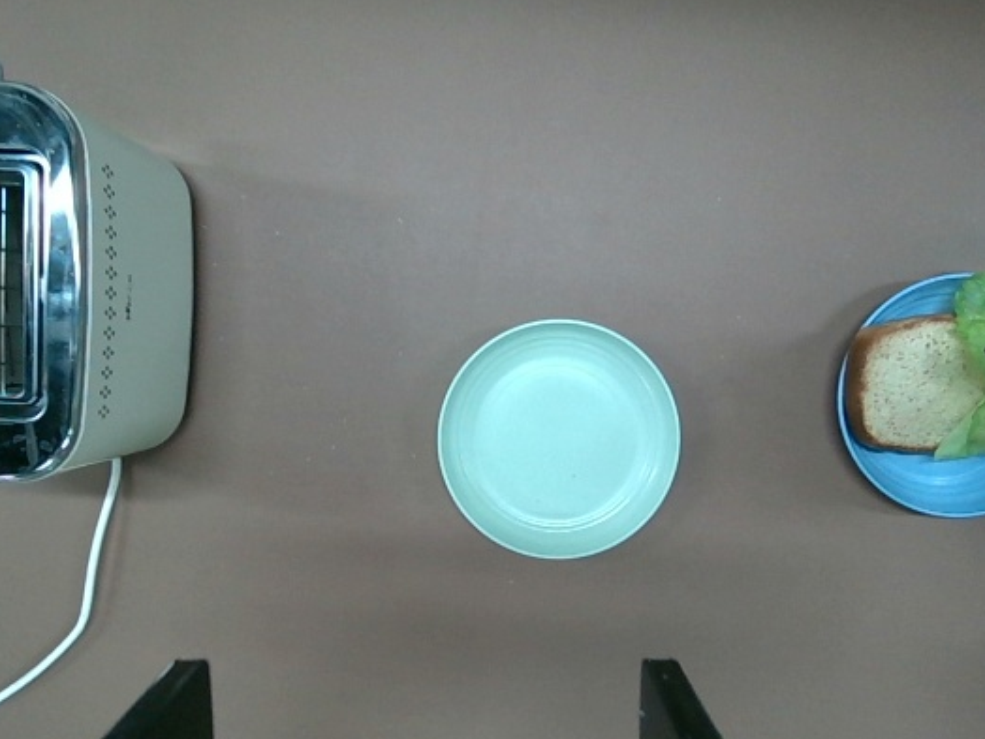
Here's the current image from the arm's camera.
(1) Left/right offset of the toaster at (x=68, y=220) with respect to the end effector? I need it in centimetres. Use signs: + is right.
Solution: -24
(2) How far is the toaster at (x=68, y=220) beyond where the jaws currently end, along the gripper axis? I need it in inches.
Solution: 12
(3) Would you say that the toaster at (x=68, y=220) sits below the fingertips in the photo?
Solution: no
